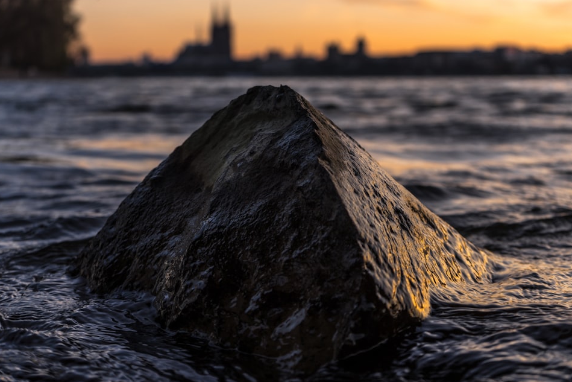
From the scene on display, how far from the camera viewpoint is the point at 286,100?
284 cm

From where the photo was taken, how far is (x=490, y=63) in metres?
64.1

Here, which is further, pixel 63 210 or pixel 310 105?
pixel 63 210

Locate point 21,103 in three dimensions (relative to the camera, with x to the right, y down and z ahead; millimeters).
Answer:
(-9642, -3185, 22198)

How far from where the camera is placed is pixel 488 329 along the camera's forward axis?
7.78 ft

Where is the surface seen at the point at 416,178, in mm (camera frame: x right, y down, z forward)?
(1409, -130, 6575)

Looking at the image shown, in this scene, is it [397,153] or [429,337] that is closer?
[429,337]

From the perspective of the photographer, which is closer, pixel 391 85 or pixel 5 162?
pixel 5 162

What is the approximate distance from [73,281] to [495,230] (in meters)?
2.90

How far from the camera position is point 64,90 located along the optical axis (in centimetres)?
3785

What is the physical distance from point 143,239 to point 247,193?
2.27 feet

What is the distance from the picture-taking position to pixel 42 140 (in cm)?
1085

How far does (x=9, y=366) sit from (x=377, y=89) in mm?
43171

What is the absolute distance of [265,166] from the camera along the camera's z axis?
256cm

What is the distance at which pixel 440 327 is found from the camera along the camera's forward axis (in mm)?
2378

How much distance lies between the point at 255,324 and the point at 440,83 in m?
61.9

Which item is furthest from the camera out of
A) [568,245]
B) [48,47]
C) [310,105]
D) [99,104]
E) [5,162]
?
[48,47]

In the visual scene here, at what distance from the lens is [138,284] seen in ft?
9.21

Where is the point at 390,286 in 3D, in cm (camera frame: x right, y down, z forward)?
(38, 35, 221)

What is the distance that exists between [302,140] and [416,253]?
0.68 metres

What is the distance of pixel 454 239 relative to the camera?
3.08 meters

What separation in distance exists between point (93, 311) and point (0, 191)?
3.67m

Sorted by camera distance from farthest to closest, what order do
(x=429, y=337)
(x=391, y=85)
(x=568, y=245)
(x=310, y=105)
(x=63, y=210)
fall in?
(x=391, y=85), (x=63, y=210), (x=568, y=245), (x=310, y=105), (x=429, y=337)
